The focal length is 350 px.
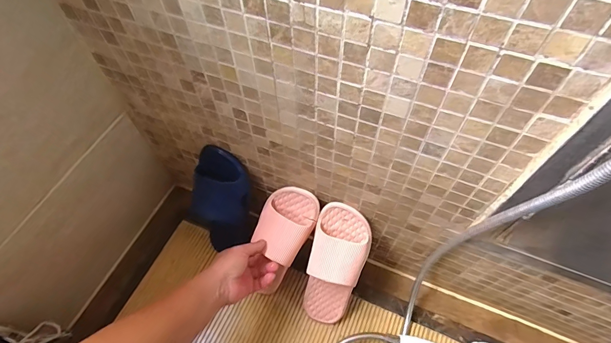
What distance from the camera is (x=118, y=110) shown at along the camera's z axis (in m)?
0.683

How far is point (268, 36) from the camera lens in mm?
391

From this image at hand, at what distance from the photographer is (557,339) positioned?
2.412 feet

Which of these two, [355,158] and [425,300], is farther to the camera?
[425,300]

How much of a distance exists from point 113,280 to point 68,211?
233 millimetres

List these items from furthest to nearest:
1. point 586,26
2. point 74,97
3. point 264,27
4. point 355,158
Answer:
point 74,97
point 355,158
point 264,27
point 586,26

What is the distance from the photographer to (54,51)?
20.66 inches

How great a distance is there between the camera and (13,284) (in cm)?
59.9

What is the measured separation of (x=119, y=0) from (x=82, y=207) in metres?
0.420

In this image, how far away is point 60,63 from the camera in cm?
54.0

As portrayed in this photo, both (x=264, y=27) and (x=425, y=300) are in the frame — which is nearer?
(x=264, y=27)

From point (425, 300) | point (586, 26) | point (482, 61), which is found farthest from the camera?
point (425, 300)

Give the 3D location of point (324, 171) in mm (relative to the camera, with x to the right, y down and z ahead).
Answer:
(32, 0, 580)

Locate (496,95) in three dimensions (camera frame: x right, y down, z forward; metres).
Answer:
(0.181, -0.072, 0.335)

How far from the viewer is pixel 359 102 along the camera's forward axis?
0.416 meters

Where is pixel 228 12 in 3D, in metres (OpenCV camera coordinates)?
(-0.085, -0.175, 0.390)

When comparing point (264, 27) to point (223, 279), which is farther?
point (223, 279)

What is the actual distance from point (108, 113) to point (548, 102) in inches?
26.46

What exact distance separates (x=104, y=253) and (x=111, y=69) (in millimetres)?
417

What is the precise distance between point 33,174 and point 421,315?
76.6 cm

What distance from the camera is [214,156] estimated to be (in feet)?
2.265

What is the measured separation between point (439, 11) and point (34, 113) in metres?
0.567

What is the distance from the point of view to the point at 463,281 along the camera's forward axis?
2.320 ft
